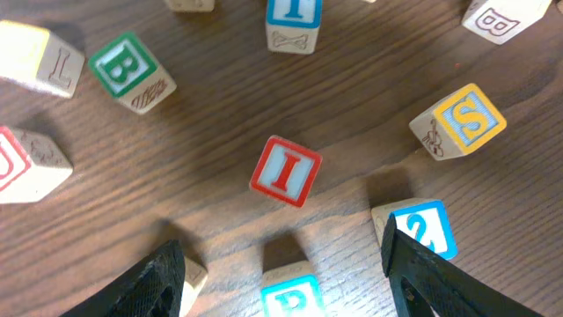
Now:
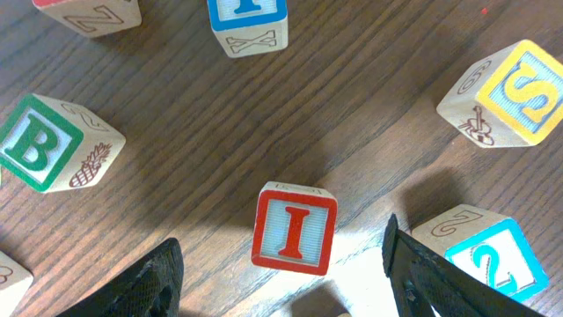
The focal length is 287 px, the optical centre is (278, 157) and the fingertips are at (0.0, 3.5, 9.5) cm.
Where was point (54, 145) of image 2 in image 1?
[134, 69]
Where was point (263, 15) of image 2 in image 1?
[303, 22]
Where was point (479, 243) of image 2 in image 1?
[414, 212]
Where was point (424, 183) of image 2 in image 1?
[388, 176]
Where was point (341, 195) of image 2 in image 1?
[325, 167]
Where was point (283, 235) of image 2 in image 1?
[278, 172]
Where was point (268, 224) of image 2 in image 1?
[269, 161]
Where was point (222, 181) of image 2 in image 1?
[238, 135]
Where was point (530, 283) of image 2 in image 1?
[444, 251]
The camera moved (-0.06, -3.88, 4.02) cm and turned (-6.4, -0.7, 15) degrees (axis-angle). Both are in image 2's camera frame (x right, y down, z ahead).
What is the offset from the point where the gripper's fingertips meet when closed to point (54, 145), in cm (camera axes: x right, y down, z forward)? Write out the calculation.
Same point in image 1: (134, 69)
Lens distortion: small
With the camera's turn undone = (134, 69) rotated by (6.4, 0.7, -15) degrees = (111, 75)
Disparity in y = 75 - 145 = -70 px
Pixels from centre = 75 - 157 = -82 px
Depth = (focal length × move down - pixels from centre × move ahead) / disparity = (287 × (-3.88) - (-82) × 4.02) / (-70) = (-1113.56 - (-329.64)) / (-70) = -783.92 / (-70) = 11.2 cm
Right of the camera ≈ -8.9 cm
Down from the camera ≈ -0.4 cm
Offset = (right, down, depth) - fingertips = (-8.9, -0.4, 11.2) - (0.0, 3.5, 9.5) = (-8.9, -3.9, 1.7) cm
Would the fingertips close on that exact spot? no
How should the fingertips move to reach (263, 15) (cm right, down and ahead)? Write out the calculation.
Same point in image 1: (303, 22)
Lens distortion: small
With the camera's turn undone = (303, 22) rotated by (6.4, 0.7, -15) degrees = (266, -22)
Disparity in y = -22 - 15 = -37 px
Pixels from centre = -22 - 157 = -179 px
Depth = (focal length × move down - pixels from centre × move ahead) / disparity = (287 × (-3.88) - (-179) × 4.02) / (-37) = (-1113.56 - (-719.58)) / (-37) = -393.98 / (-37) = 10.6 cm
Right of the camera = (x - centre x) × depth / focal length = (263 - 278) × 10.6 / 287 = -0.6 cm
Down from the camera = (y - centre y) × depth / focal length = (15 - 157) × 10.6 / 287 = -5.2 cm
Offset = (right, down, depth) - fingertips = (-0.6, -5.2, 10.6) - (0.0, 3.5, 9.5) = (-0.6, -8.7, 1.1) cm
Would the fingertips close on that exact spot? no
